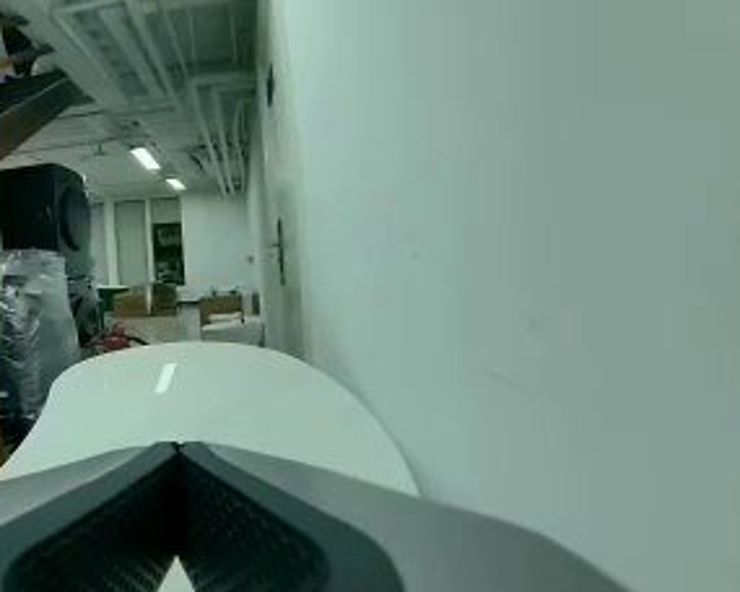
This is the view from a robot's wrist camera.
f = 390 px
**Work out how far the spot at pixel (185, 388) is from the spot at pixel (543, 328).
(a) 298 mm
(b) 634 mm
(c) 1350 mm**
(b)

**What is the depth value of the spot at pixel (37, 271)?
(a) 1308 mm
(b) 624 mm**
(a)

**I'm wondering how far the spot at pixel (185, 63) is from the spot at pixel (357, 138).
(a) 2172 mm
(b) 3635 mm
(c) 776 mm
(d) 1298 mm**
(a)

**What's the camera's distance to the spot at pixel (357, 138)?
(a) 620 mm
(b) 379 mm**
(a)

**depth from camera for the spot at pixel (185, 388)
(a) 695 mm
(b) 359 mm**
(a)

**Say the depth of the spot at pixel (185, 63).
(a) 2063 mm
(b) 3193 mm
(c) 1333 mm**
(a)

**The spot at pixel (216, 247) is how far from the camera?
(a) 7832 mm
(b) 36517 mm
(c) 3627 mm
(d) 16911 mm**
(c)

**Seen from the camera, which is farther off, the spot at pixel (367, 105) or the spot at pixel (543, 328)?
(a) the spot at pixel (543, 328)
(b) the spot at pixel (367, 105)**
(b)

